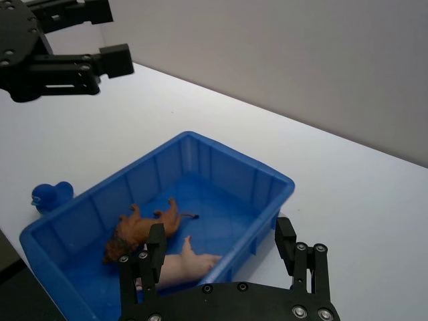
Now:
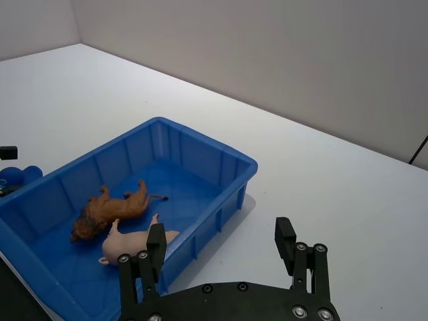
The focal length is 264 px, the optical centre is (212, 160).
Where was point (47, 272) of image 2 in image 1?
[83, 303]
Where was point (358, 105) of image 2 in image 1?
[398, 115]
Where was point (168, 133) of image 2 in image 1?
[198, 147]
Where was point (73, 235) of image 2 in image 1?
[105, 258]
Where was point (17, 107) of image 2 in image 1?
[47, 119]
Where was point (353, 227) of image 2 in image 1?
[399, 251]
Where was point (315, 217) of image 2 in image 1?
[355, 239]
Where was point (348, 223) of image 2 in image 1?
[393, 246]
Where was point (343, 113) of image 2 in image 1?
[381, 123]
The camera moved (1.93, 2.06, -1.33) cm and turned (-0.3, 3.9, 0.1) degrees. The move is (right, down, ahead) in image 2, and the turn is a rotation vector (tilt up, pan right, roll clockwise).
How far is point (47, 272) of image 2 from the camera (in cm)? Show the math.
Match in image 1: (83, 303)
Lens distortion: small
Without the rotation = (83, 303) rotated by (0.3, -3.9, -0.1) degrees = (61, 307)
Shift in y = 307 − 272 = 35 px
Pixels from centre = 307 − 160 = 147 px
Depth = (focal length × move down − pixels from centre × move ahead) / shift = (264 × 2.06 − 147 × (-1.33)) / 35 = (543.84 − (-195.51)) / 35 = 739.35 / 35 = 21.1 cm
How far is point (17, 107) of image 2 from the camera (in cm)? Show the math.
Match in image 1: (47, 119)
Lens distortion: small
Without the rotation = (47, 119) rotated by (0.3, -3.9, -0.1) degrees = (21, 116)
Shift in y = 116 − 107 = 9 px, too small to triangulate
Depth by eye ≈ 54.3 cm
